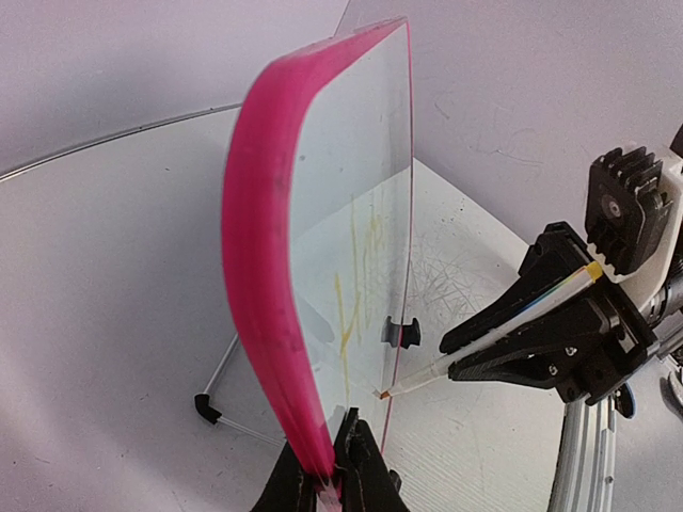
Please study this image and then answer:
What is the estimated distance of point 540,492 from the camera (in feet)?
0.963

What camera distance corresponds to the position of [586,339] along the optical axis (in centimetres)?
15.0

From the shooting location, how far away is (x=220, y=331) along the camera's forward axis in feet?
1.011

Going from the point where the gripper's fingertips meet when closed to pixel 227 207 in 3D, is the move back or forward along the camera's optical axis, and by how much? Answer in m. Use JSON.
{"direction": "back", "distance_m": 0.051}

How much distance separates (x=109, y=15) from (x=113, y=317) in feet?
1.222

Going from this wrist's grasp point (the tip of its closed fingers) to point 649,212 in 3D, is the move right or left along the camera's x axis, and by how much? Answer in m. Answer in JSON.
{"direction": "right", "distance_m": 0.123}

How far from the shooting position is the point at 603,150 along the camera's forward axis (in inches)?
21.75

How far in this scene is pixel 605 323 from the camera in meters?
0.145

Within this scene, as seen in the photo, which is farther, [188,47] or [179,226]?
[188,47]

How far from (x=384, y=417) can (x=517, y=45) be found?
0.682 meters

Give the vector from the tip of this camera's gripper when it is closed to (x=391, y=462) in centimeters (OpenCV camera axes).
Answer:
(5.1, 13.5, 18.5)

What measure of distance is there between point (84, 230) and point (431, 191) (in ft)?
1.885

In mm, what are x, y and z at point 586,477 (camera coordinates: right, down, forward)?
(312, 280, 308)

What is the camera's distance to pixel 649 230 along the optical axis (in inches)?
4.35

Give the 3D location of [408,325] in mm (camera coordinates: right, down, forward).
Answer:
(84, 84, 389)

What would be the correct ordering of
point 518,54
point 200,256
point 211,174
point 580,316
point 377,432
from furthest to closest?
1. point 518,54
2. point 211,174
3. point 200,256
4. point 377,432
5. point 580,316

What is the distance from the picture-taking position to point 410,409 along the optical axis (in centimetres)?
32.5

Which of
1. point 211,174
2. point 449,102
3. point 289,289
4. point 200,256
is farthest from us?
point 449,102

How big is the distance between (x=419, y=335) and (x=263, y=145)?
378 mm

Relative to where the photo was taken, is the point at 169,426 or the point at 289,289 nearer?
the point at 289,289

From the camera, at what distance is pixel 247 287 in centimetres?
4.4

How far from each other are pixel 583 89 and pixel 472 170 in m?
0.297

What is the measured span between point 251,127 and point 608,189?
0.150 metres

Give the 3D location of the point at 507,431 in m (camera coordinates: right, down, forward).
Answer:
(0.197, 0.205, 0.342)

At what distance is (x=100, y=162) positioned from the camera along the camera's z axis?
1.281 ft

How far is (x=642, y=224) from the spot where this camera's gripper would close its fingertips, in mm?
138
